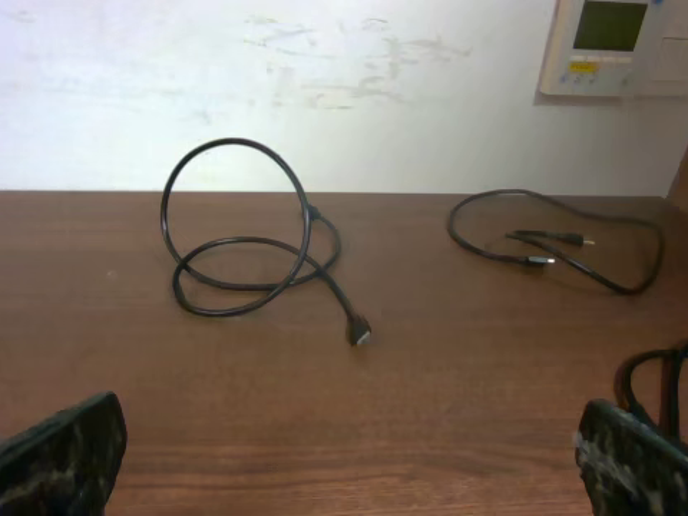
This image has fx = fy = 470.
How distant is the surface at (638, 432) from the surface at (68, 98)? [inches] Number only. 24.9
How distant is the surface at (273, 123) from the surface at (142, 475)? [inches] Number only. 16.8
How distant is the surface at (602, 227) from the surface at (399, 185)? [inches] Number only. 10.5
